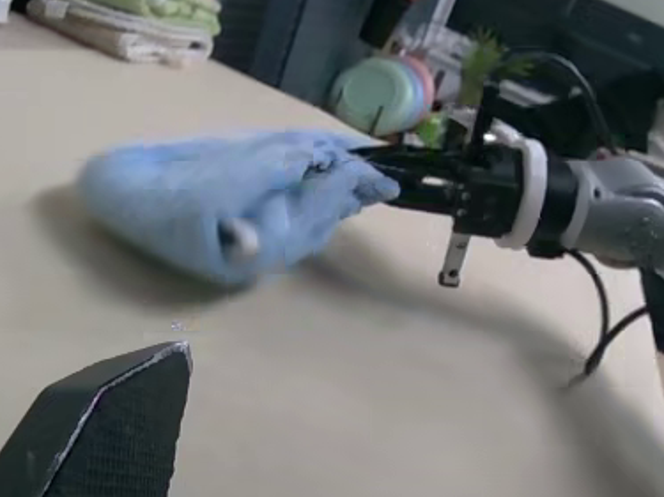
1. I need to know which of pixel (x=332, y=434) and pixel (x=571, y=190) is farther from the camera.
pixel (x=571, y=190)
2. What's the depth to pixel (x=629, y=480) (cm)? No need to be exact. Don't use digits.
thirty-three centimetres
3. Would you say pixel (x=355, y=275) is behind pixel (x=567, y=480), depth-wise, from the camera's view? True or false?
true
